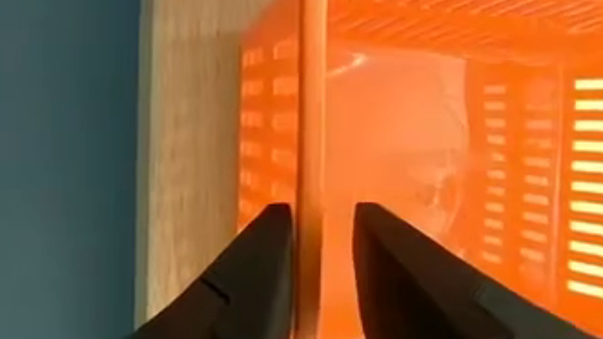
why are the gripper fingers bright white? they aren't white, they're black.
Tell me the distance from the camera to the orange basket @ (x=503, y=175). Tell me briefly. Somewhere near 21.2 cm.
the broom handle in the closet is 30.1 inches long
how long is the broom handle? 30.1 inches
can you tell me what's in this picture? a close-up look down into an orange plastic basket with slotted sides, with two dark gripper fingers at the bottom and a wooden-looking surface and a dark blue area on the left.
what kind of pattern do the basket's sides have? they have rows of small rectangular slots.
What is the direct line distance between the point at (x=50, y=53) and the orange basket @ (x=503, y=175)? Answer in a sentence. The distance is about 15.6 cm.
Need depth of the point at (x=122, y=64) from the camera. Answer in a sentence. I'd estimate 19.0 cm.
